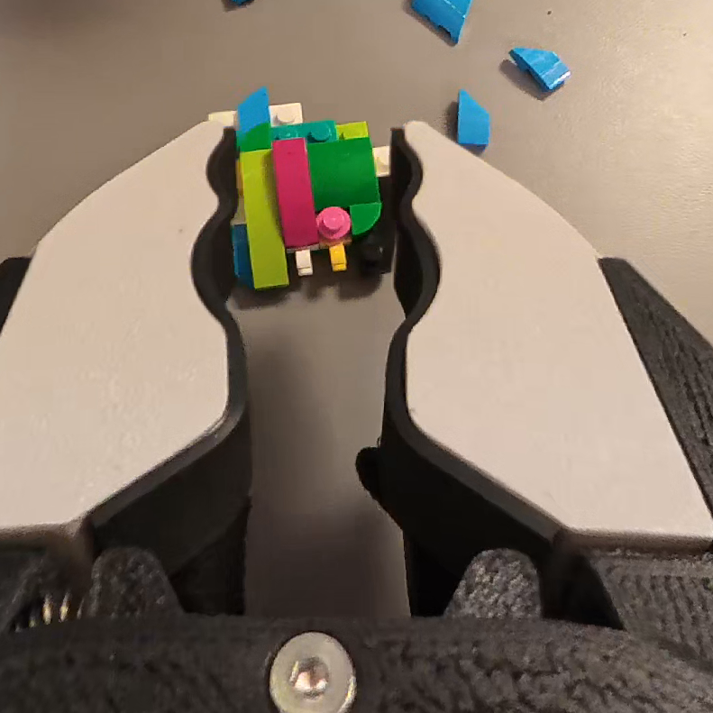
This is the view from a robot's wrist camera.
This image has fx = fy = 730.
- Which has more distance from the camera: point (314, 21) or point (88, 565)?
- Point (314, 21).
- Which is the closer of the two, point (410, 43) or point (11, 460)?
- Point (11, 460).
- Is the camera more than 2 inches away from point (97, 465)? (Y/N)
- Y.
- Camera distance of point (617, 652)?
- 2.3 inches.
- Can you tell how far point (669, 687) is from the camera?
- 2.3 inches.
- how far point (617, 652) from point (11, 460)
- 2.1 inches.
